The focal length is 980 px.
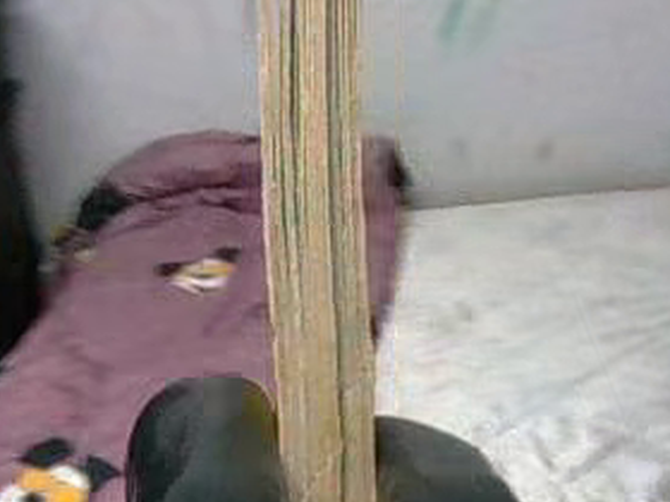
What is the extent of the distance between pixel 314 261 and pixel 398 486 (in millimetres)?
21

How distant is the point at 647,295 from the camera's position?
3.675ft

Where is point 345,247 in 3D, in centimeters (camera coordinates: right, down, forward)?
(0.1, 0.0, 8.8)

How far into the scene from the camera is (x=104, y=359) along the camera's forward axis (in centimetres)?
105.3

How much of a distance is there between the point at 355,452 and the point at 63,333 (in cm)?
110.2

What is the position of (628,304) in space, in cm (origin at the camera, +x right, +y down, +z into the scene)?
(31.8, 6.2, 109.9)

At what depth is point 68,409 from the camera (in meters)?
0.97

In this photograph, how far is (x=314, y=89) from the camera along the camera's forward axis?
9.4 centimetres

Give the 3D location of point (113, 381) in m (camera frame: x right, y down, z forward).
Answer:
(-0.236, 0.138, 1.005)

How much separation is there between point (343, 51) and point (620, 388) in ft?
2.92

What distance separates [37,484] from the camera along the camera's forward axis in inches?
33.56

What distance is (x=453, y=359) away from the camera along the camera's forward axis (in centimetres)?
101.9

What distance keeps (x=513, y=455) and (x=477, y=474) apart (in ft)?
2.59

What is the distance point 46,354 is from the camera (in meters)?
1.08

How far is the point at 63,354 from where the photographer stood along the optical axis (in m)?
1.07

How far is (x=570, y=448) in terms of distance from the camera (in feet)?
2.77
